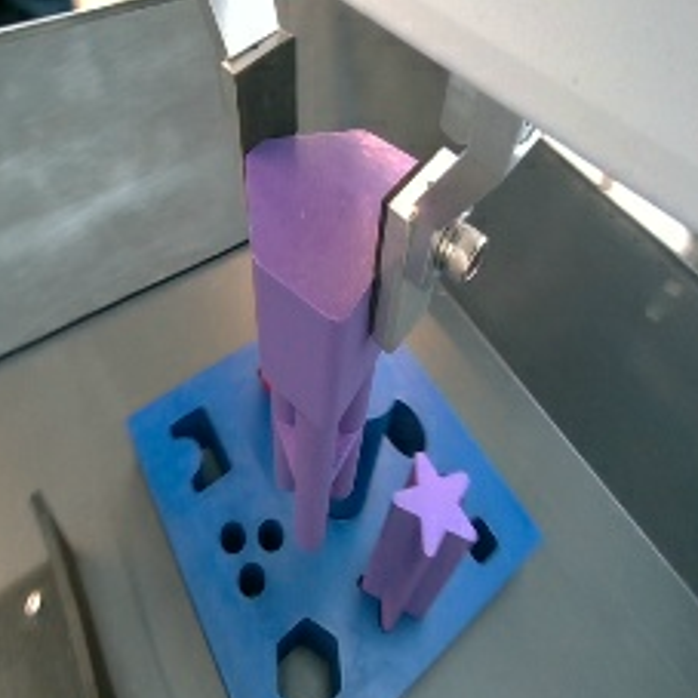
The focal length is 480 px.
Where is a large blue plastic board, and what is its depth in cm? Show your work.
Pixel: (201, 502)
Edge pixels: (197, 604), (471, 439)
Span in pixels = sqrt((471 - 197)**2 + (604 - 439)**2) = 320 px
Real span ~ 22.6 cm
Depth = focal length * real span / span in pixels = 480 * 22.6 / 320 = 33.9 cm
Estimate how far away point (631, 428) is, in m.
0.404
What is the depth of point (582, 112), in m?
0.064
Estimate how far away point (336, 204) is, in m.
0.132
